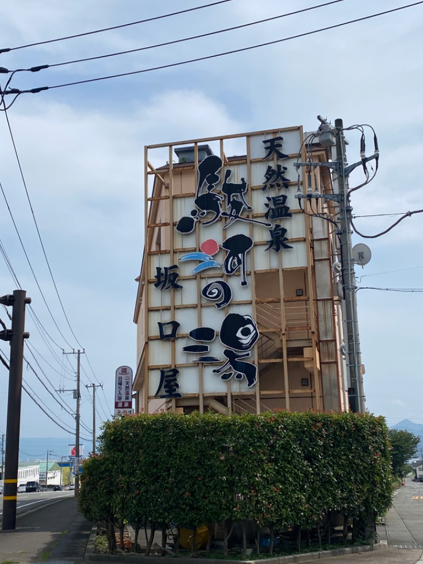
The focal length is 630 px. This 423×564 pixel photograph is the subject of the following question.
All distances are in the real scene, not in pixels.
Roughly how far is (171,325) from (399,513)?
11.5 m

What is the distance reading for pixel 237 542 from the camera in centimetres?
1287

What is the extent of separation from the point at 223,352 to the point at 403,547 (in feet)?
29.0

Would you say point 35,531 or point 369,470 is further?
point 35,531

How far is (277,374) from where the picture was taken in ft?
75.7

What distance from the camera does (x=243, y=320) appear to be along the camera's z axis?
21.4 m

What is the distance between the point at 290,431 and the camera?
1276 cm

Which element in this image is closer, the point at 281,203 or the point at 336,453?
the point at 336,453

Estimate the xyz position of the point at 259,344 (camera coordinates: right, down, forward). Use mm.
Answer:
(1680, 2206, 22210)

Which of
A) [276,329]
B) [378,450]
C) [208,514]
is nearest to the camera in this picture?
[208,514]

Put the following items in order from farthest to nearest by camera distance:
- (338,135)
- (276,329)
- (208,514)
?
(276,329), (338,135), (208,514)

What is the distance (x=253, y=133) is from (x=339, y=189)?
7169 mm

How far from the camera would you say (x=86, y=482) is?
13.1 meters

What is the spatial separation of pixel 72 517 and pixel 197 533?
1085 cm

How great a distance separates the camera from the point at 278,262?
21686mm

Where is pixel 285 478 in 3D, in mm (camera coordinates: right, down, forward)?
(1452, 3869, 12423)

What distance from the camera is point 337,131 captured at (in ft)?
56.4

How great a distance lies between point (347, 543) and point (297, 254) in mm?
10363

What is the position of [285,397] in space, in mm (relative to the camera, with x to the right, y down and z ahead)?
(2419, 3750, 20559)

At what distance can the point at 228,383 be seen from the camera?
68.9ft

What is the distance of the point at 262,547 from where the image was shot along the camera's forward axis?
1256 cm

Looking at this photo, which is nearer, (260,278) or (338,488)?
(338,488)

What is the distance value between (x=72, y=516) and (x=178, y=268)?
9661 millimetres
